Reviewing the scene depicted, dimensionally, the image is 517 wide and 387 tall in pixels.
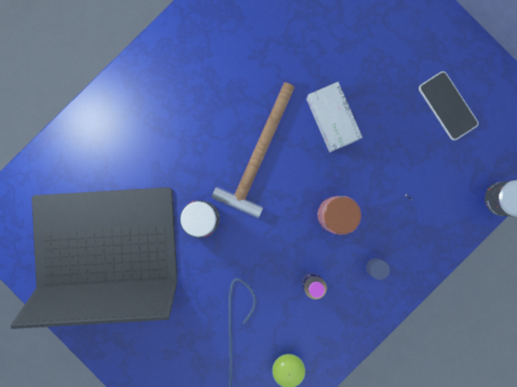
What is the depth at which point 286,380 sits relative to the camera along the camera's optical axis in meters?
1.586

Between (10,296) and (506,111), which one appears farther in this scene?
(10,296)

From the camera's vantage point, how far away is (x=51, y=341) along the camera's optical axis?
230.1cm

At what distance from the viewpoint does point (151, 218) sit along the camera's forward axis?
164.2 cm

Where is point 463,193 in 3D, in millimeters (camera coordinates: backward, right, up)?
(-1654, 446, -1)

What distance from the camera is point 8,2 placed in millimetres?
2319

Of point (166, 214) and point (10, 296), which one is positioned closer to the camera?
point (166, 214)

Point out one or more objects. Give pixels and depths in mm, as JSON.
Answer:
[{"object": "phone", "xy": [448, 106], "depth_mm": 1649}, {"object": "hammer", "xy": [256, 160], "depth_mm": 1630}]

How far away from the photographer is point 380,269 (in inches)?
62.53

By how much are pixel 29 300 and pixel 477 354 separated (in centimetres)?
137.5

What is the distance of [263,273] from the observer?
5.419ft

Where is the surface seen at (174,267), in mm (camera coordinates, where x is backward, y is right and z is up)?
(-1640, -180, -159)

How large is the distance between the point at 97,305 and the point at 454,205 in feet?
2.579

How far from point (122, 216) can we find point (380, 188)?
56.2cm

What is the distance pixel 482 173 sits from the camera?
1.655 meters

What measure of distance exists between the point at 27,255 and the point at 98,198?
0.658ft

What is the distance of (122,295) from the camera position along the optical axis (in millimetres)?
1571
